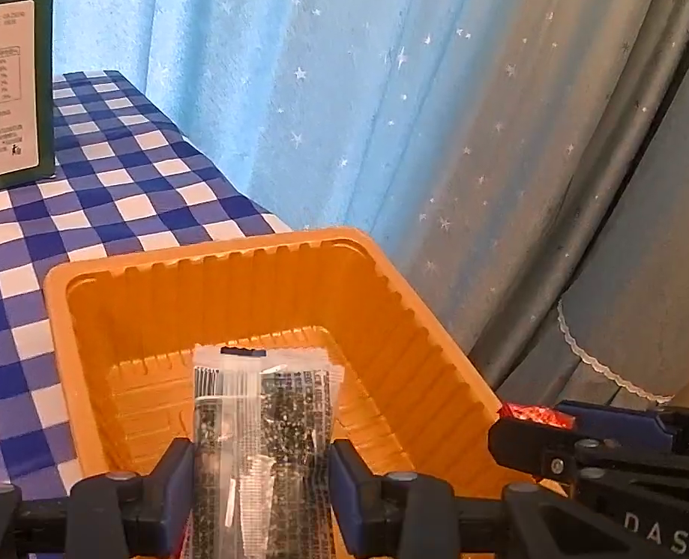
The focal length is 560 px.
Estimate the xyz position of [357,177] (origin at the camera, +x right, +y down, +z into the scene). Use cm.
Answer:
(2.4, -17.5, 95.8)

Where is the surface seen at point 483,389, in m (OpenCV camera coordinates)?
(0.078, 0.060, 0.300)

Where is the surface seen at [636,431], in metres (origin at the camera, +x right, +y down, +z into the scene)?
(0.114, 0.055, 0.188)

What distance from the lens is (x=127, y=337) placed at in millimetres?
316

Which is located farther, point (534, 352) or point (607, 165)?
point (534, 352)

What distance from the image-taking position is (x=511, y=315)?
4.376 feet

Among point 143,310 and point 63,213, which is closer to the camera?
point 143,310

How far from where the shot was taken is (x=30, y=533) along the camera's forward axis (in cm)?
7.6

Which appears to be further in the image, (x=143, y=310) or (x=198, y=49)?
(x=198, y=49)

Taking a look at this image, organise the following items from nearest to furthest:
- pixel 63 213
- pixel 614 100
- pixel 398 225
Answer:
pixel 63 213
pixel 614 100
pixel 398 225

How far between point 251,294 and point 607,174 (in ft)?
3.182

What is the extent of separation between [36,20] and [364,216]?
30.81 inches

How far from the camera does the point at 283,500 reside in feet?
0.448

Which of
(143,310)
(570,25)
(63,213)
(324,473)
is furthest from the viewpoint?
(570,25)

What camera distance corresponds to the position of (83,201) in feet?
1.398

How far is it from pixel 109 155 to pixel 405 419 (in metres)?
0.368

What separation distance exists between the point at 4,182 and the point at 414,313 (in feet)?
1.161

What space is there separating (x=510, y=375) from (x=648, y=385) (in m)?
0.358

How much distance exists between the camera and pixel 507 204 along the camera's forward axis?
1.139m

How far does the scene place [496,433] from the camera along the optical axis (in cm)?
20.6

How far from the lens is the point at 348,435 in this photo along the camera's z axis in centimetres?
33.3

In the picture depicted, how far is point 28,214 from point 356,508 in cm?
40.6

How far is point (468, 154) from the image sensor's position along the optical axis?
3.633ft
